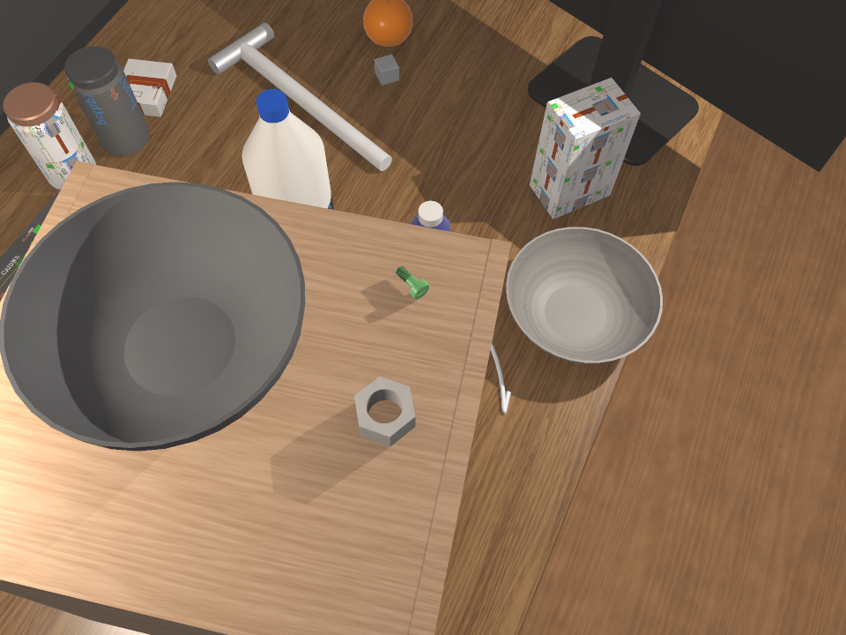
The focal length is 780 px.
Is distance camera to the bowl at (152, 317) smaller than 300 mm? Reply YES or NO.
NO
Is distance camera to the jar at (107, 100) smaller than 800 mm? Reply YES or NO.
NO
Is distance camera to the bolt at (413, 283) smaller than 400 mm? Reply YES or NO.
NO
Is distance camera to pixel (543, 324) smaller than 400 mm? Reply YES or NO.
NO
Is distance camera to pixel (172, 70) smaller than 2300 mm? Reply YES or NO.
YES
